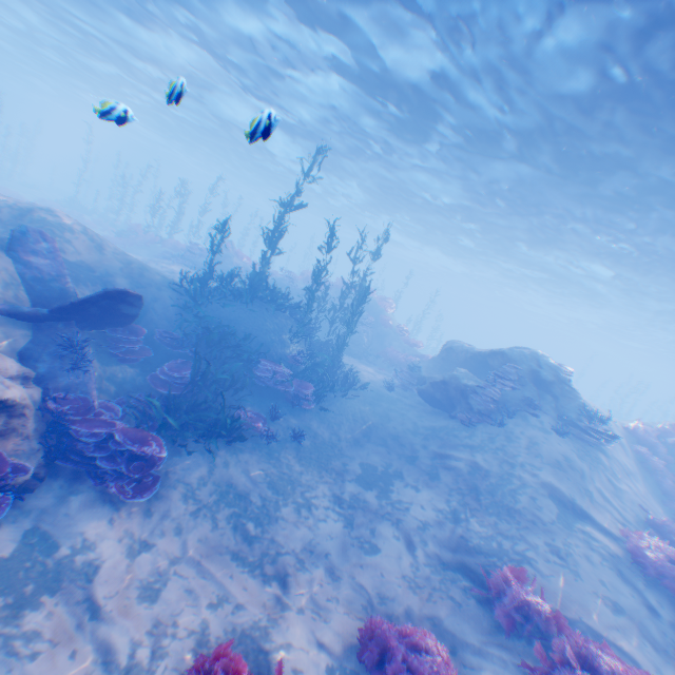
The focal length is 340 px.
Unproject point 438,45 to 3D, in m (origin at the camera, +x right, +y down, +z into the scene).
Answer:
(3.39, -9.82, 11.36)

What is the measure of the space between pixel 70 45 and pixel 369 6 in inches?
1171

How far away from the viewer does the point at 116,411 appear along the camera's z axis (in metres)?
7.83

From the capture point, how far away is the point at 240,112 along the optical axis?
2517 cm

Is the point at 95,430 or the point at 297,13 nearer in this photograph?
the point at 95,430

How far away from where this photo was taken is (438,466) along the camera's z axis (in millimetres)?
10727

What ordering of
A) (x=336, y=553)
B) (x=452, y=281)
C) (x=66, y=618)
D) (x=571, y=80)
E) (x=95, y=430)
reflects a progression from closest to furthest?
(x=66, y=618), (x=95, y=430), (x=336, y=553), (x=571, y=80), (x=452, y=281)

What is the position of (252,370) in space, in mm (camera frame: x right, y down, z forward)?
(-2922, 1144, 11617)

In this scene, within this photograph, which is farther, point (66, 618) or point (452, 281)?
point (452, 281)

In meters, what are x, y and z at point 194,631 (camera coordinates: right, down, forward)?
(-2.26, 4.65, 5.34)

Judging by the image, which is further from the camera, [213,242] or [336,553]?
[213,242]

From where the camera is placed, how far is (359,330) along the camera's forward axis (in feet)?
74.6

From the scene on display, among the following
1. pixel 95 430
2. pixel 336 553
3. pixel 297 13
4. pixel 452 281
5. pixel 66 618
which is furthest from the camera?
pixel 452 281

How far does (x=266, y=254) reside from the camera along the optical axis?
45.6 feet

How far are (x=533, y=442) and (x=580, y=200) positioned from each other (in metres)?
13.3

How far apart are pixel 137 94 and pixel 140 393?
119ft

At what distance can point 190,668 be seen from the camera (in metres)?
4.41

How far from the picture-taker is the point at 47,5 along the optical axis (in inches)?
832

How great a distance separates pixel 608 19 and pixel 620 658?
13.8 meters

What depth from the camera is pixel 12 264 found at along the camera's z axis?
7750 millimetres

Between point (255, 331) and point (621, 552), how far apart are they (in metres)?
12.7

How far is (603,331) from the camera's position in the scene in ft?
170

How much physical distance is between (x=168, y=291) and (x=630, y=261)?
2718cm
